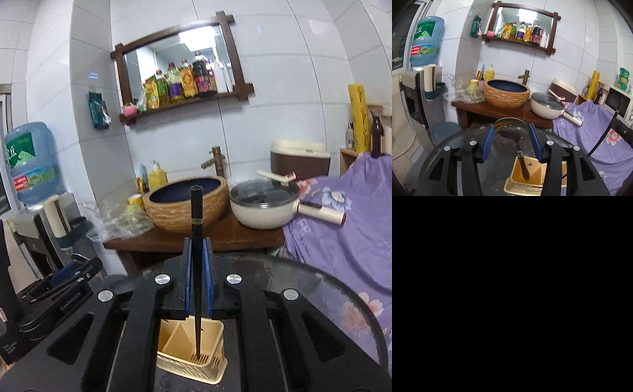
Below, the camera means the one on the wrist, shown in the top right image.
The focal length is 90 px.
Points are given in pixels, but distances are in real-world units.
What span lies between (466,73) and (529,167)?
845 mm

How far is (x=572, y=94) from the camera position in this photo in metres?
0.747

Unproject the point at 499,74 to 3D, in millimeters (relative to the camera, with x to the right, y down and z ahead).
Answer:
(-138, -295, 960)

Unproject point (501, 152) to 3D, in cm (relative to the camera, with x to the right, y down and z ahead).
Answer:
(-4.4, 21.2, 34.6)

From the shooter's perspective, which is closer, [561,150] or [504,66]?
[561,150]

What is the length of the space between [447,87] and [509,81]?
59.2cm

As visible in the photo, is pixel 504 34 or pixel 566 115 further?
pixel 504 34

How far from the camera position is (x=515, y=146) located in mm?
386

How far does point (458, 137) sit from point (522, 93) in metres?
0.476

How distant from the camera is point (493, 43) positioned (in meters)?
0.829

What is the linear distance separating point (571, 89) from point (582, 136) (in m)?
0.467

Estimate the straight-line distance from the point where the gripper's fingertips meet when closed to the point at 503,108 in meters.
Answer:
0.530

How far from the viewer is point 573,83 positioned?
0.933 meters

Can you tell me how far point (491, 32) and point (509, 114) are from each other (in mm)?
783

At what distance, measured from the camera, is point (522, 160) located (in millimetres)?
114

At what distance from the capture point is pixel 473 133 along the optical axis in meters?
0.402

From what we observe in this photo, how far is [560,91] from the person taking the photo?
75.1 centimetres

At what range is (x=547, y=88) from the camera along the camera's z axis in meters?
0.991

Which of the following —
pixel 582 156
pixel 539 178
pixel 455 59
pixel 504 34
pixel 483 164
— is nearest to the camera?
pixel 582 156

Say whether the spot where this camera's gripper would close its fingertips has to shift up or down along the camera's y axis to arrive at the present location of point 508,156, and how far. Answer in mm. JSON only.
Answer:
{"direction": "down", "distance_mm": 191}

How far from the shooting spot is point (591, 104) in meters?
0.702

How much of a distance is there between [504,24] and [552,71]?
2.355ft

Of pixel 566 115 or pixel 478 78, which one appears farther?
pixel 478 78

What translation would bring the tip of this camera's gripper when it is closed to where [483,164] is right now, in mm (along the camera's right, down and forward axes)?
(-107, 198, 140)

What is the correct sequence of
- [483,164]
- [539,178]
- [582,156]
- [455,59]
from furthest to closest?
[455,59]
[483,164]
[539,178]
[582,156]

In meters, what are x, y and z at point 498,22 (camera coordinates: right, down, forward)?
(-0.151, -0.873, 0.739)

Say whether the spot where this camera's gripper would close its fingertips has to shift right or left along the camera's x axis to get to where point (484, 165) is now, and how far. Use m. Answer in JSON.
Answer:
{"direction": "left", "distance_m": 0.102}
